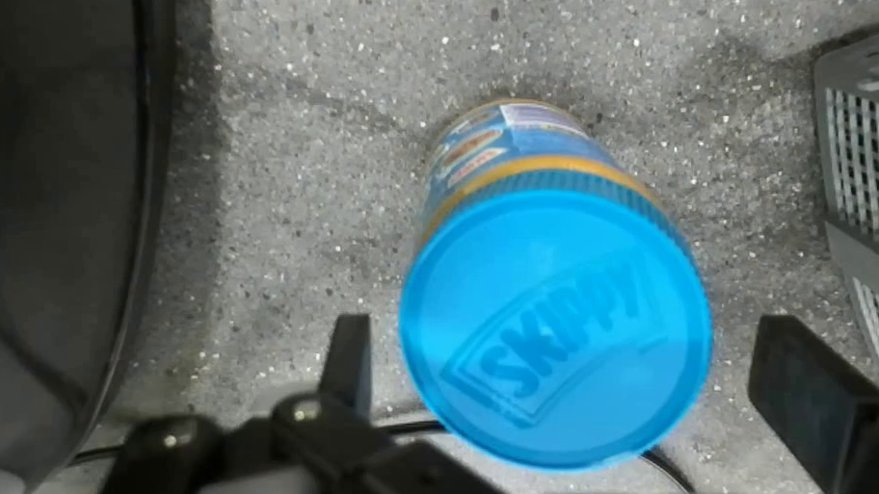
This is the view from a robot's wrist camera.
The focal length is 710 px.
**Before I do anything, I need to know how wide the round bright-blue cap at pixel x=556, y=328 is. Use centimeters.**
Approx. 6.9cm

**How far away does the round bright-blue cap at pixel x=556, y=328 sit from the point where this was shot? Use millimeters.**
Approx. 161mm

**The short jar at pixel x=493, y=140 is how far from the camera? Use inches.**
Approx. 8.2in

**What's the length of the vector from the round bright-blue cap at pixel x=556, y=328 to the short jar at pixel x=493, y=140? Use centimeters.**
Approx. 7.0cm

